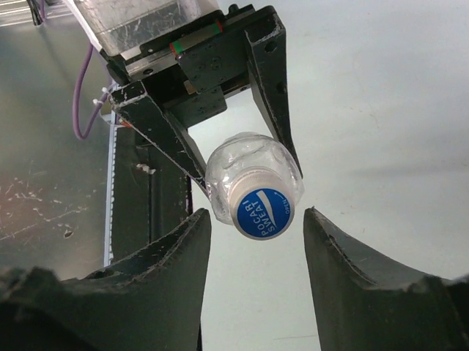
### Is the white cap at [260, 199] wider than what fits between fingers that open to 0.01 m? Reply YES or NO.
YES

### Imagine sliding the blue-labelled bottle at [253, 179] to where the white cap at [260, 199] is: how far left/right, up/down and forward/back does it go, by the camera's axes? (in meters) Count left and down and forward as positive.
(+0.00, +0.01, +0.00)

